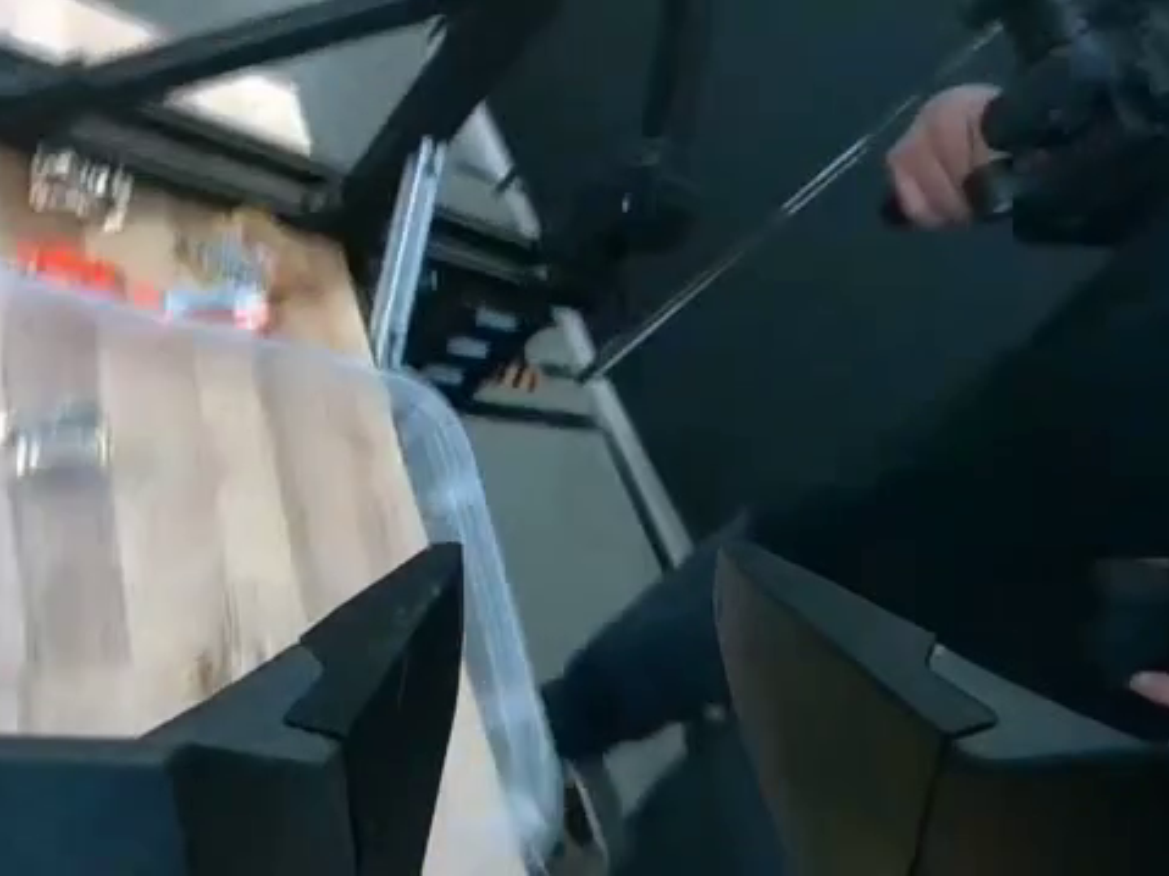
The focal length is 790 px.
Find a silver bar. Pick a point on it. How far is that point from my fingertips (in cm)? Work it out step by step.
Where the fingertips would meet: pixel (603, 582), depth ≈ 11.0 cm
Silver bar: pixel (423, 167), depth ≈ 54.7 cm
Forward = object depth - fingertip depth = 54.7 - 11.0 = 43.7 cm
Right of the fingertips ≈ -8.4 cm
Down from the fingertips ≈ -21.1 cm
Distance = √(forward² + right² + down²) = √(43.7² + (-8.4)² + (-21.1)²) = 49.2 cm
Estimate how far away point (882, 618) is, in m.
0.081
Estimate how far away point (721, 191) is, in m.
2.337
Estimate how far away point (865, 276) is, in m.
2.038
